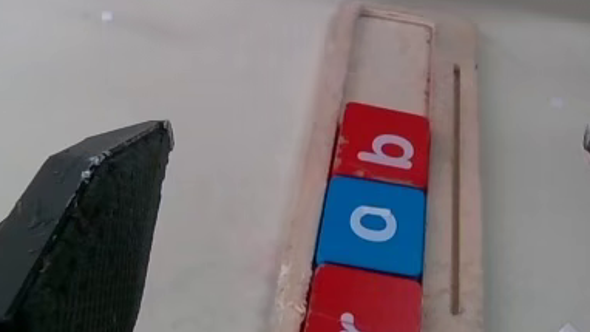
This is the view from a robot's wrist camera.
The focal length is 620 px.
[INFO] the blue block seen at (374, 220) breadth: 0.031 m
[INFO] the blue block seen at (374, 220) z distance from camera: 0.189 m
